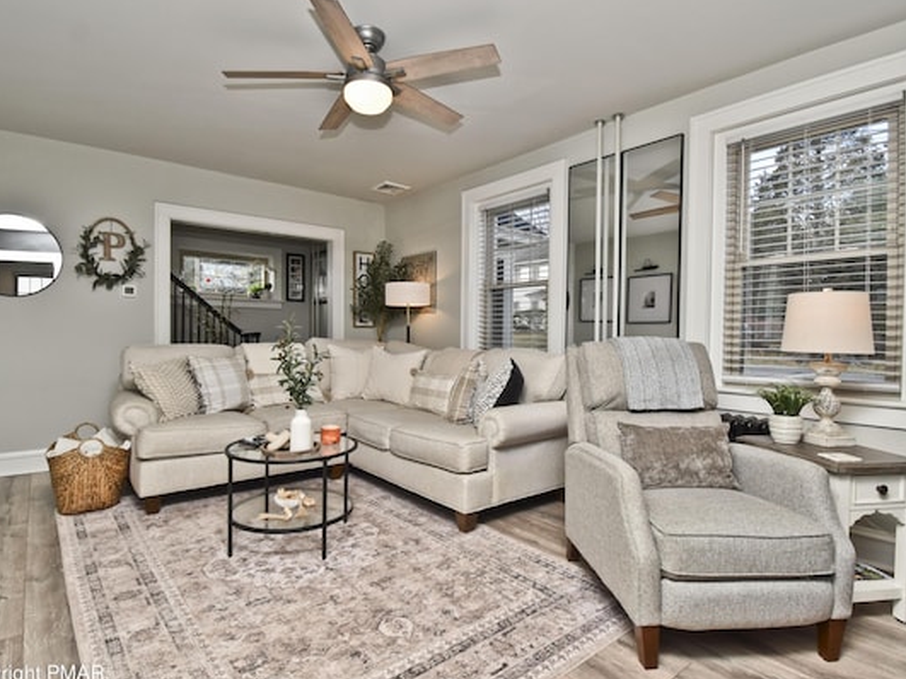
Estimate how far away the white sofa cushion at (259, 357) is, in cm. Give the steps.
Edge pixels: (245, 362), (279, 362)
Physical span ≈ 27.2 cm
Apparent span = 279 − 245 = 34 px
Focal length ≈ 500 px
Distance = focal length × physical span ÷ apparent span = 500 × 27.2 ÷ 34 = 400.0 cm
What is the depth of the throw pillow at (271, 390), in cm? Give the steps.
Edge pixels: (250, 396), (289, 396)
Physical span ≈ 29.9 cm
Apparent span = 289 − 250 = 39 px
Distance = focal length × physical span ÷ apparent span = 500 × 29.9 ÷ 39 = 383.3 cm
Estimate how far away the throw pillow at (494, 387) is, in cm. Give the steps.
Edge pixels: (508, 359), (476, 424)
Physical span ≈ 44.6 cm
Apparent span = √((508 − 476)² + (424 − 359)²) = 72 px
Distance = focal length × physical span ÷ apparent span = 500 × 44.6 ÷ 72 = 309.7 cm
